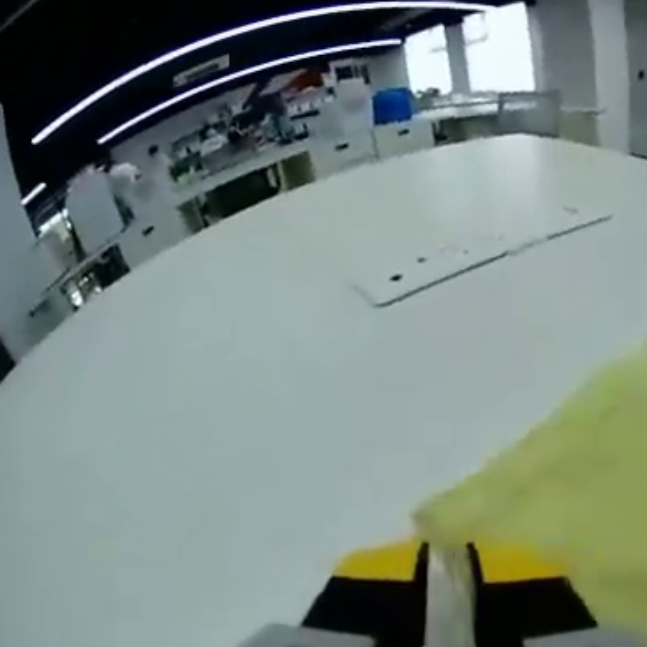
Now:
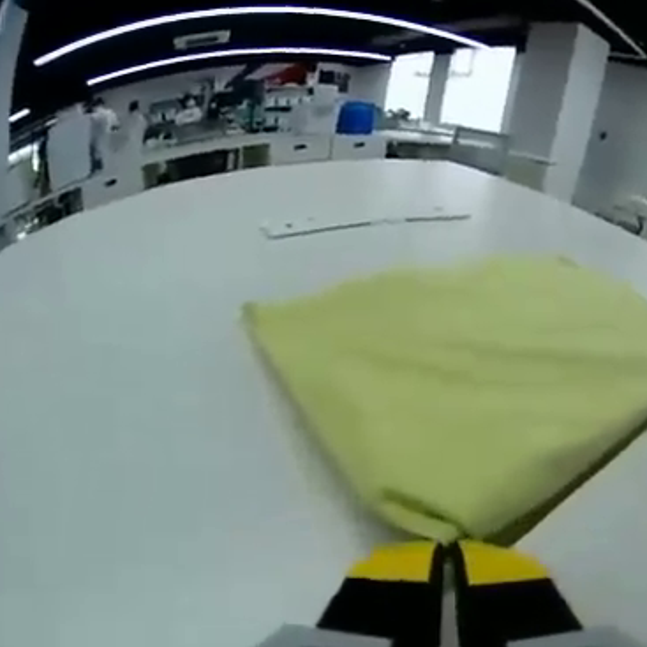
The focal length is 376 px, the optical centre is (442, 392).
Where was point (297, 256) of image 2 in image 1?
[438, 341]
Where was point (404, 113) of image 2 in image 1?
[434, 91]
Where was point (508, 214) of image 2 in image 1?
[641, 200]
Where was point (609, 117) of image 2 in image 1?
[641, 54]
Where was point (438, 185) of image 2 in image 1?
[538, 170]
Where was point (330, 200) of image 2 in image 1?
[427, 217]
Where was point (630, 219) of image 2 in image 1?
out of view
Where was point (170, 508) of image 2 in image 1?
out of view
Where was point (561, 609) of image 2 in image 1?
on the gripper
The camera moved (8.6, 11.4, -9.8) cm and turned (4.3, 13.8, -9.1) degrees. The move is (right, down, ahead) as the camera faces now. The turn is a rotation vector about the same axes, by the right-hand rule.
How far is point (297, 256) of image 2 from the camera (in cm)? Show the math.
Same point in image 1: (438, 341)
Lens distortion: too large to triangulate
Estimated depth ≈ 33.2 cm
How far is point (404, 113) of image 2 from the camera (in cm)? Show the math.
Same point in image 1: (434, 91)
Lens distortion: too large to triangulate
Estimated depth ≈ 424.3 cm
